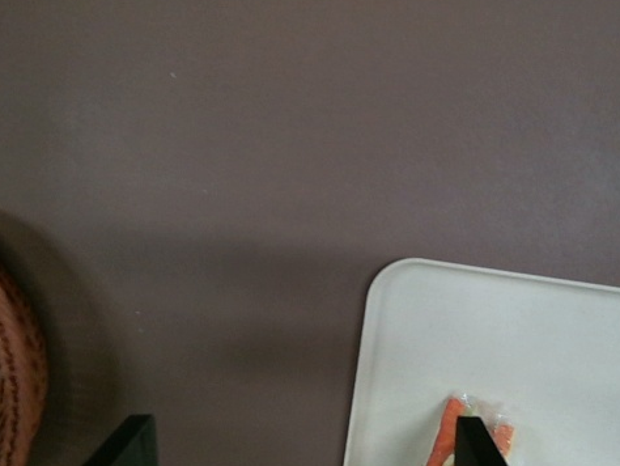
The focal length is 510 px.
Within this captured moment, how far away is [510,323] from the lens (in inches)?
13.63

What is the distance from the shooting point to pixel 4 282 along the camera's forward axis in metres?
0.385

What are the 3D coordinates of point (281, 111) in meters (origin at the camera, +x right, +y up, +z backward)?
(-0.020, 0.088, -0.378)

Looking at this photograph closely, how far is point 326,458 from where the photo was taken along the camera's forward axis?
37.9 cm

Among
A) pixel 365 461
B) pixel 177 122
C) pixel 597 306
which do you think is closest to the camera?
pixel 597 306

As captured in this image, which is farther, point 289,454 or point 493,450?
point 289,454

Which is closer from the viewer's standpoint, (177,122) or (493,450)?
(493,450)

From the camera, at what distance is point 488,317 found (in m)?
0.349

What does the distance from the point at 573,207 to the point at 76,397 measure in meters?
0.408

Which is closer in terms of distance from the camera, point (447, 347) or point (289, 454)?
point (447, 347)

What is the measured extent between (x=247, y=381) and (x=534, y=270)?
0.228 metres

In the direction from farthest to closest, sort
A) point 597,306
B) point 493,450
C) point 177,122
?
point 177,122
point 597,306
point 493,450

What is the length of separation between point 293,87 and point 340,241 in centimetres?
11.7

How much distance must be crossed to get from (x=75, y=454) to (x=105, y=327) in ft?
0.363

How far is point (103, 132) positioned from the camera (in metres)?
0.406

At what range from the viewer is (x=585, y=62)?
335 mm

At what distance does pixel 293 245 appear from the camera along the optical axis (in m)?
0.379

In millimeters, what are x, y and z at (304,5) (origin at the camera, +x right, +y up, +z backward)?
(-4, 162, -372)

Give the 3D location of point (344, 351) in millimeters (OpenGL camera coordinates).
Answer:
(26, -88, -373)

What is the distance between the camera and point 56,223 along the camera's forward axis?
1.363 feet

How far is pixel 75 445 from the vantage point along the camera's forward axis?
41.9 centimetres

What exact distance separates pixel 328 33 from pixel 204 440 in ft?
1.056

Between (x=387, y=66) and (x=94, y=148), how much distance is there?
232mm
